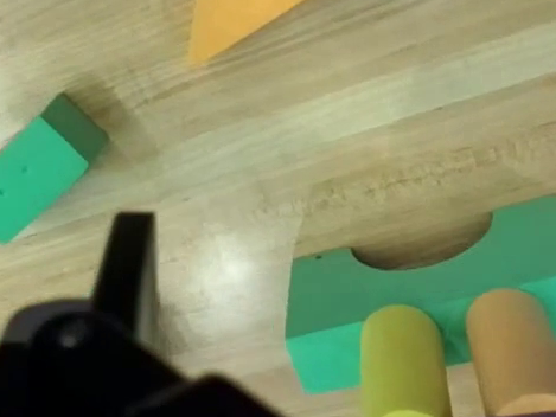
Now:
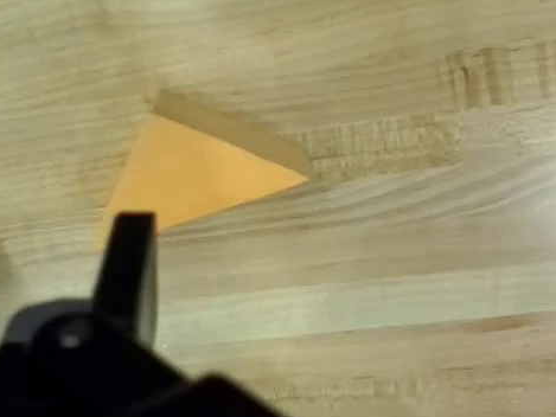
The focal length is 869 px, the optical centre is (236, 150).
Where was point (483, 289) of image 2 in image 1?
out of view
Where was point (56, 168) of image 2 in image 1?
[143, 12]
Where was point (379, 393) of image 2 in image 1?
[480, 162]
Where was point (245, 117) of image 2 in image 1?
out of view
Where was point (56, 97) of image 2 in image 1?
out of view
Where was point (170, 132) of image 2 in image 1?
out of view
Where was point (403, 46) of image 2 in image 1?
out of view
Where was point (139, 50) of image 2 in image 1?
out of view
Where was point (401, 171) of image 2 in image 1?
out of view
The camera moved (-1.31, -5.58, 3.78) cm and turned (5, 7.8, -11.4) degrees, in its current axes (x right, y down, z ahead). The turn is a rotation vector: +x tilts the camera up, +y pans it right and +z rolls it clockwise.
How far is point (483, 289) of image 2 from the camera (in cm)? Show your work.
Match in image 1: out of view, so can't triangulate
Depth by eye ≈ 41.8 cm
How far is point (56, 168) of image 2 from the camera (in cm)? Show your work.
Match in image 1: (143, 12)
Lens distortion: small
Without the rotation = (143, 12) rotated by (-5, -7.8, 11.4) degrees = (45, 59)
Disparity in y = 59 − 168 = -109 px
Pixels from centre = 59 − 150 = -91 px
Depth = (focal length × move down − pixels from centre × move ahead) ÷ disparity = (869 × (-5.58) − (-91) × 3.78) ÷ (-109) = (-4849.02 − (-343.98)) ÷ (-109) = -4505.04 ÷ (-109) = 41.3 cm
